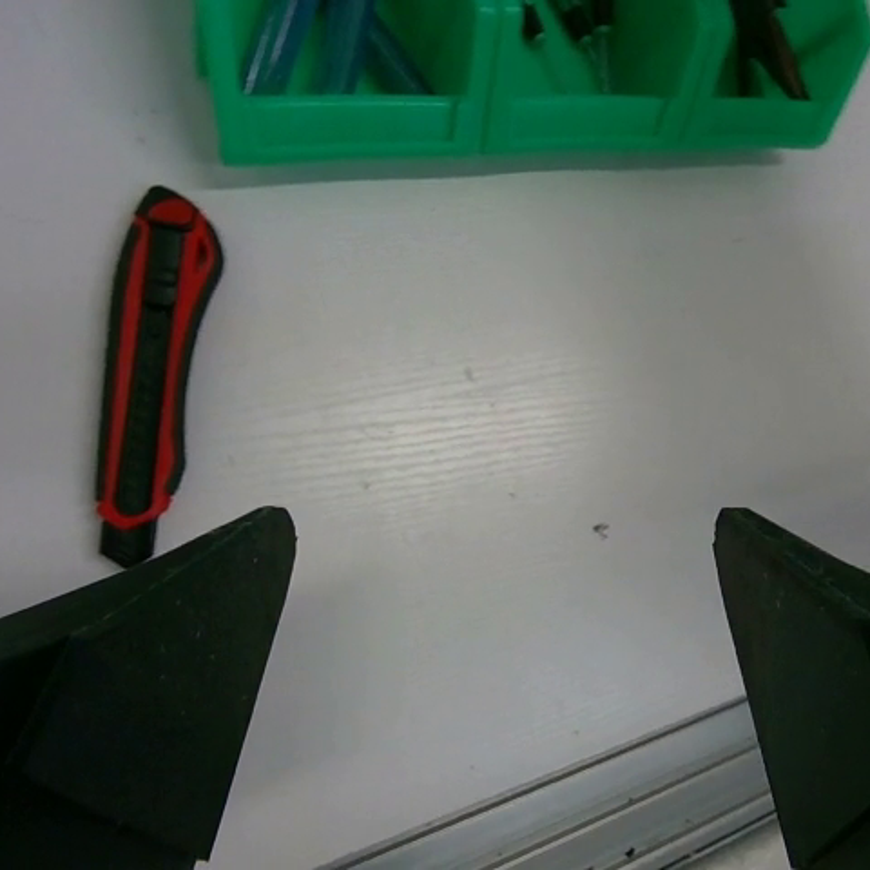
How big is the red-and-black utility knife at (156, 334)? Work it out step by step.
Physical size ~ 15.4 cm
Endpoints: (114, 561), (182, 197)
Apparent size = sqrt((182 - 114)**2 + (561 - 197)**2) = 370 px
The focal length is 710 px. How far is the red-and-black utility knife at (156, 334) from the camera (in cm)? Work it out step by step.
Depth = focal length * physical size / apparent size = 710 * 15.4 / 370 = 29.6 cm
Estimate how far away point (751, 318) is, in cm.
44.4
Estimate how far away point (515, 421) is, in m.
0.369
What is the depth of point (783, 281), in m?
0.459
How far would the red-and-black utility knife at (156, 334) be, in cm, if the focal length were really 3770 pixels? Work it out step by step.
Depth = focal length * physical size / apparent size = 3770 * 15.4 / 370 = 156.9 cm
